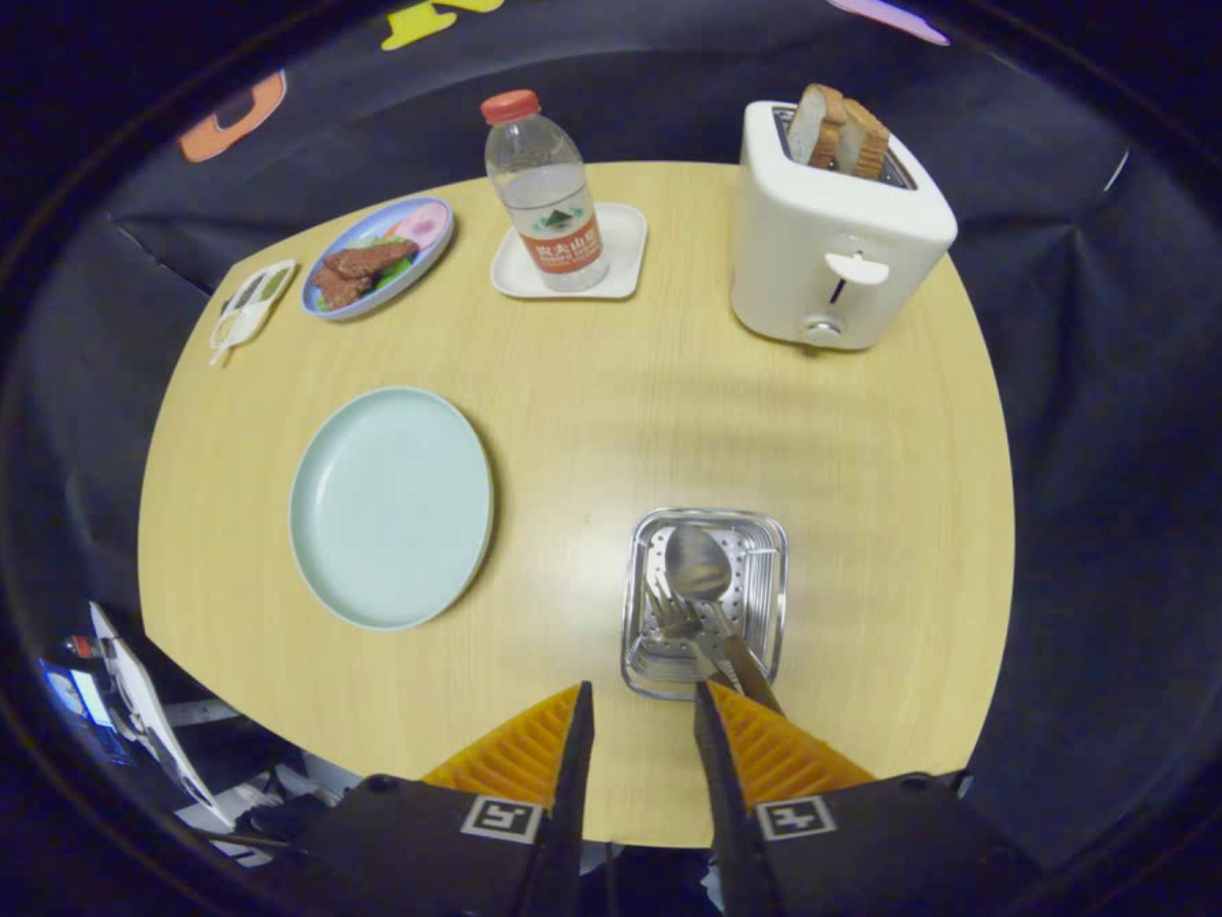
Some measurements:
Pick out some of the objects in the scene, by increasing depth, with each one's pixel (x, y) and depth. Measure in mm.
1. white toaster: [825, 259]; 196 mm
2. metal fork: [675, 619]; 282 mm
3. metal spoon: [697, 567]; 285 mm
4. metal basket tray: [756, 545]; 297 mm
5. light blue plate: [392, 497]; 317 mm
6. plate with food: [383, 253]; 328 mm
7. white rectangular tray: [513, 273]; 344 mm
8. light blue plate: [387, 219]; 352 mm

